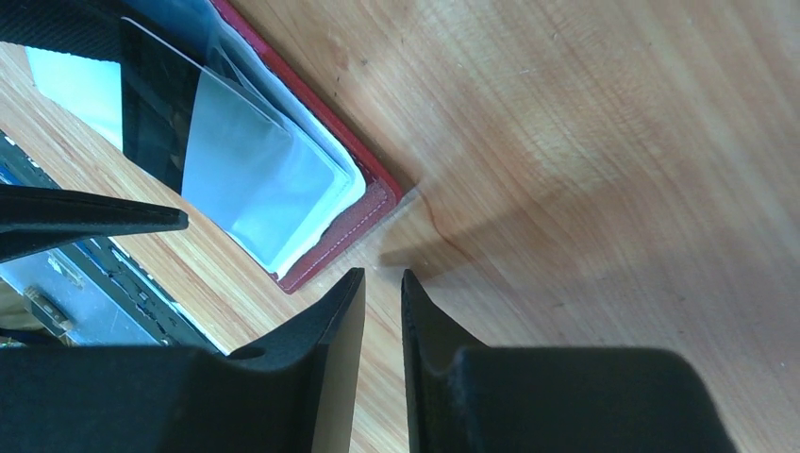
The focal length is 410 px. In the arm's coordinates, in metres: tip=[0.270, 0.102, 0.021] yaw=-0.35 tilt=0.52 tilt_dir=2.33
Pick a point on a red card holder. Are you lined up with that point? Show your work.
Red card holder: pixel (351, 226)
Going straight down, the gripper lands at: (388, 267)
Offset right in the image ≈ -0.011 m
Offset up in the image ≈ 0.021 m
Image right, in the arm's axes = (cos(yaw), sin(yaw)) = (cos(-0.35), sin(-0.35)) = (0.939, -0.343)
Image up, in the arm's axes = (-sin(yaw), cos(yaw)) = (0.343, 0.939)
Move = offset right · image right + offset up · image up = -0.011 · (0.939, -0.343) + 0.021 · (0.343, 0.939) = (-0.003, 0.023) m
Target = tip + move = (0.270, 0.102) + (-0.003, 0.023) = (0.267, 0.125) m
Length of the move = √((-0.003)² + 0.023²) = 0.023 m
Lined up (within 0.02 m)? 0.023 ≥ 0.02, so no
